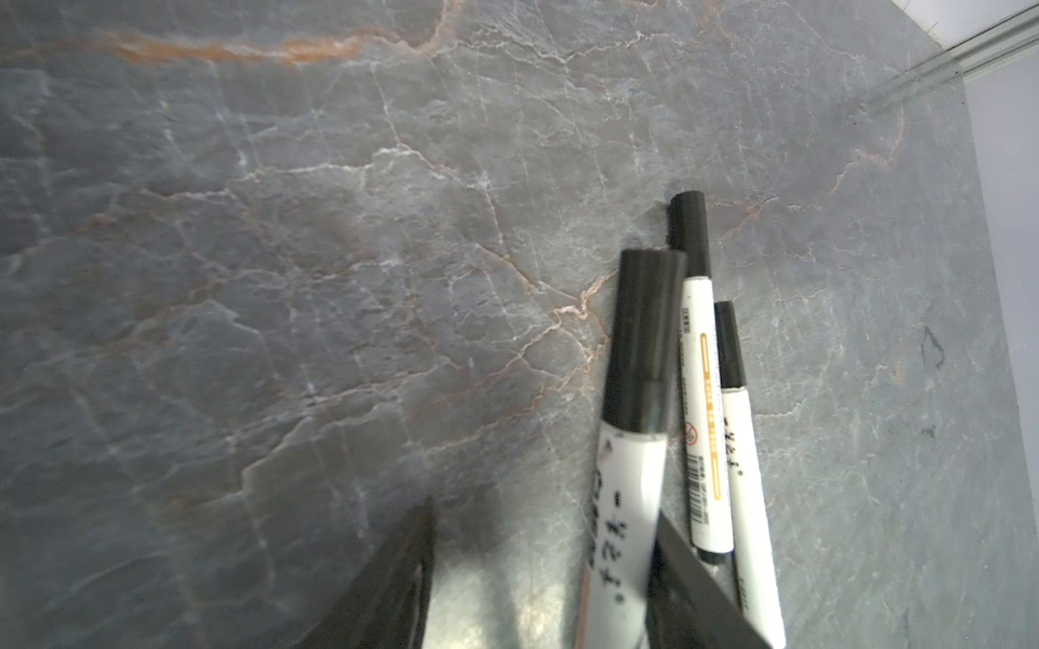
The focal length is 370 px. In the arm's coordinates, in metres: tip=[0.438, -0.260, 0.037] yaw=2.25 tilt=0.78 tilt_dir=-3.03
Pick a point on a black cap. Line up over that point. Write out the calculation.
Black cap: at (687, 210)
Going straight down, the gripper lands at: (493, 509)
Offset right in the picture ≈ 0.080 m
Offset up in the picture ≈ 0.101 m
Picture right, in the arm's axes = (cos(yaw), sin(yaw)) = (cos(2.25), sin(2.25)) = (-0.628, 0.778)
Picture up, in the arm's axes = (-sin(yaw), cos(yaw)) = (-0.778, -0.628)
Move = offset right × picture right + offset up × picture up = 0.080 × (-0.628, 0.778) + 0.101 × (-0.778, -0.628) = (-0.129, -0.001) m
New position = tip + move = (0.438, -0.260) + (-0.129, -0.001) = (0.309, -0.261) m
Distance to move = √((-0.129)² + (-0.001)²) = 0.129 m
Lined up before moving (within 0.02 m)? 0.129 ≥ 0.02, so no
